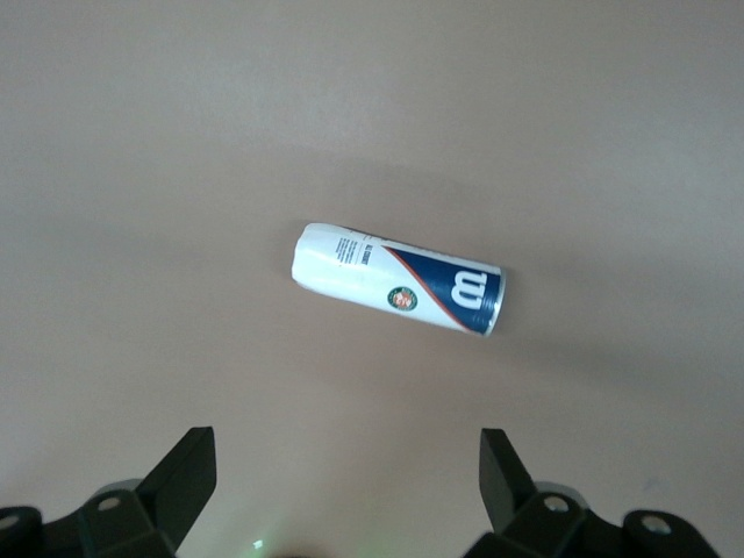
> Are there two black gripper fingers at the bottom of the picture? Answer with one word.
Yes
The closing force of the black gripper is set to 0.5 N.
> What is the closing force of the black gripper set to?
0.5 N
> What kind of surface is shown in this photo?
A plain, smooth grayish-beige surface
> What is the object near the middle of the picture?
It is a white and blue cylindrical can lying on its side.
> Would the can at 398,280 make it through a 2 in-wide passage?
no
